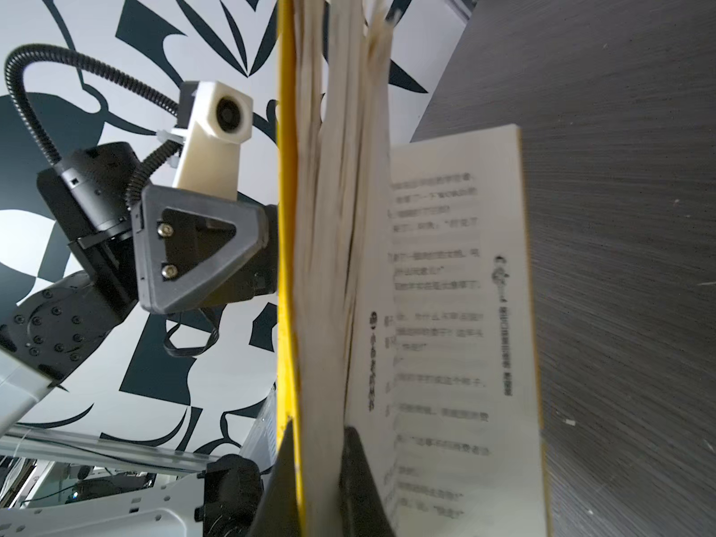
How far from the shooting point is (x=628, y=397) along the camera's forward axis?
0.663ft

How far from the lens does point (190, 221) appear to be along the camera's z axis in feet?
0.532

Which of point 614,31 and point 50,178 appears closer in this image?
point 50,178

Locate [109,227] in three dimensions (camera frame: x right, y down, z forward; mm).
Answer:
(-185, -29, 209)

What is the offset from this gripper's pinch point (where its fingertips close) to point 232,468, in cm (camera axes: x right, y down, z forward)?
(-14.1, 17.2, 25.1)

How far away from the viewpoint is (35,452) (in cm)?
50.9

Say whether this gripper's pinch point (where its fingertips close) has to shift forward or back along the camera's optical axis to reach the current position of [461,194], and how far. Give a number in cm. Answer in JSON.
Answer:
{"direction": "forward", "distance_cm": 4.3}

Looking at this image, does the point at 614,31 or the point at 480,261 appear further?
the point at 614,31

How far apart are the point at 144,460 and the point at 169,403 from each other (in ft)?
0.423

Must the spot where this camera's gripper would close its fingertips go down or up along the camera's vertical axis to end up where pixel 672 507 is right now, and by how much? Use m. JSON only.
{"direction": "down", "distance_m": 0.066}

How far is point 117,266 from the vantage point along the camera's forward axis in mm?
225

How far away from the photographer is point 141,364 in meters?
0.564

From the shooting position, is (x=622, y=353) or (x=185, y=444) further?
(x=185, y=444)

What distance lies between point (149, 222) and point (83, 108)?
1.457 feet

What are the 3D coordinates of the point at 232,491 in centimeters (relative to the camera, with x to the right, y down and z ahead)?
(-14.0, 23.1, 32.0)

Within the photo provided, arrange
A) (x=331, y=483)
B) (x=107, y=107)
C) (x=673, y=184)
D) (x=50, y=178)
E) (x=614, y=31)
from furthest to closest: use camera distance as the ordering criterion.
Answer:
1. (x=107, y=107)
2. (x=614, y=31)
3. (x=673, y=184)
4. (x=50, y=178)
5. (x=331, y=483)

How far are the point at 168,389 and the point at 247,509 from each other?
407 mm

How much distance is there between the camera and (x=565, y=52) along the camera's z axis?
1.119 feet

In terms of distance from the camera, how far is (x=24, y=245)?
0.431 meters

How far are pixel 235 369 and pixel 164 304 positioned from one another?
0.557 m

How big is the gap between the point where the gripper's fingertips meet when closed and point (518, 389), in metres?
0.084

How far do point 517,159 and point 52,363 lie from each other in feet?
1.120

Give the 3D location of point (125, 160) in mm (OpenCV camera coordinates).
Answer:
(-178, -78, 216)

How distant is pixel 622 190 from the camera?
0.248 meters

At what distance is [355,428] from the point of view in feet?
0.291

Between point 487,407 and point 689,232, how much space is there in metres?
0.189

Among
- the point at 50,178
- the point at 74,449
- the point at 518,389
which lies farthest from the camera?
the point at 74,449
